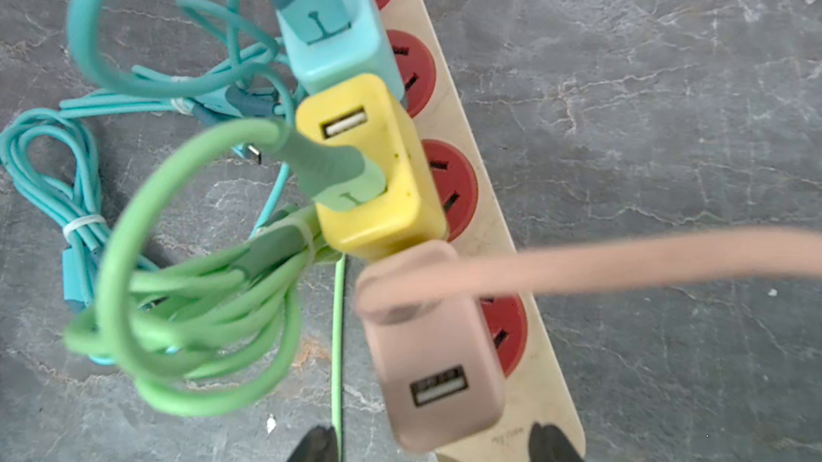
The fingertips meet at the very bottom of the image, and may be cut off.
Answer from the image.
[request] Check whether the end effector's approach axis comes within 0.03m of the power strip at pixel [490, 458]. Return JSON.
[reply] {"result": false}
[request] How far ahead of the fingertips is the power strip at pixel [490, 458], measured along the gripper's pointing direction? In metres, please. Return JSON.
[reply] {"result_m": 0.030}
